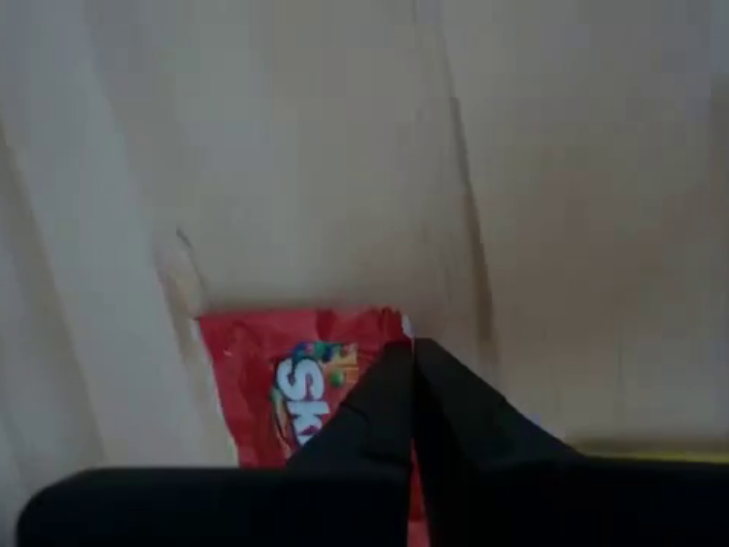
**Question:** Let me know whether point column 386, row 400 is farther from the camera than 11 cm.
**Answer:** no

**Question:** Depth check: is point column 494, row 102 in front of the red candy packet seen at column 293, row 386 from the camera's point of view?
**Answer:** yes

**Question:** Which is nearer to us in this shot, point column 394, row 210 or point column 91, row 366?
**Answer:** point column 394, row 210

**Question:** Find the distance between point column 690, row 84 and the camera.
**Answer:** 9.8 cm

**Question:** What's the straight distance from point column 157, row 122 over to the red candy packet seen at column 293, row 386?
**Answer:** 8.1 cm

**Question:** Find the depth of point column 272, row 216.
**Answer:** 13.0 cm

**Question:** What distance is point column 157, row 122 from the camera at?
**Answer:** 13.3 cm

